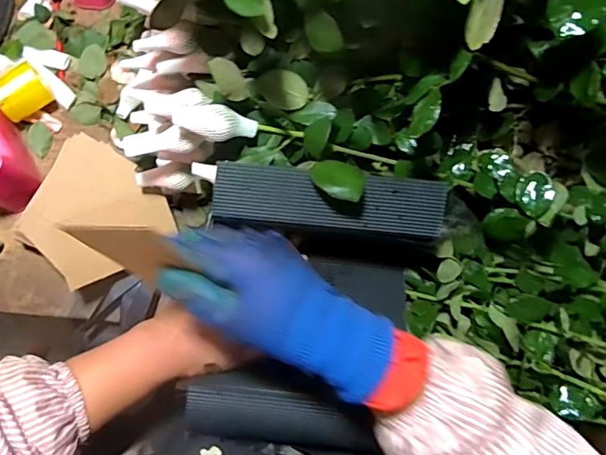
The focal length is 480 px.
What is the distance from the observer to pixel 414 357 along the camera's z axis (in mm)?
346

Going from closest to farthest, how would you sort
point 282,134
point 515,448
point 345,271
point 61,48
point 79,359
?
point 515,448 < point 79,359 < point 282,134 < point 345,271 < point 61,48

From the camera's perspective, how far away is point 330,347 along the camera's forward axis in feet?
1.096

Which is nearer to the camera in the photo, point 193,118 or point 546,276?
point 193,118

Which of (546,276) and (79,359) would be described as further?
(546,276)

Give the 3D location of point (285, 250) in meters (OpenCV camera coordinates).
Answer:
(-0.016, 0.015, 0.356)

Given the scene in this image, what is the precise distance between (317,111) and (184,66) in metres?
0.147

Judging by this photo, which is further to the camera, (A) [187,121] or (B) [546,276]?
(B) [546,276]

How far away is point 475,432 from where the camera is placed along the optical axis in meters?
0.328

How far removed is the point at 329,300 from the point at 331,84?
23.6cm

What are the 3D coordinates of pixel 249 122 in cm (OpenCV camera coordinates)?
(-5.5, -10.5, 46.1)

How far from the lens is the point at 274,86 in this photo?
465mm

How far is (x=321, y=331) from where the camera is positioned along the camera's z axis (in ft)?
1.094

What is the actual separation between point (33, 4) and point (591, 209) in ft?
2.469

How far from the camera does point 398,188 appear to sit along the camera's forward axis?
1.493 ft

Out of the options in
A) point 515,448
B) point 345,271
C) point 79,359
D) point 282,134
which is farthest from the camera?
point 345,271

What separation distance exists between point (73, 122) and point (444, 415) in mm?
549

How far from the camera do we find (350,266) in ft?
1.757

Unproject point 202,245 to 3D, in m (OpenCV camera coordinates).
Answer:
(-0.075, 0.012, 0.343)

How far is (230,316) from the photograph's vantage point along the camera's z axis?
333 mm

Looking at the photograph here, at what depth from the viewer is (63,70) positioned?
0.597 meters

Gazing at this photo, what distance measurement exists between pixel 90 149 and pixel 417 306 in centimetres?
42.0

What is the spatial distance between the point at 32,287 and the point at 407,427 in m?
0.481
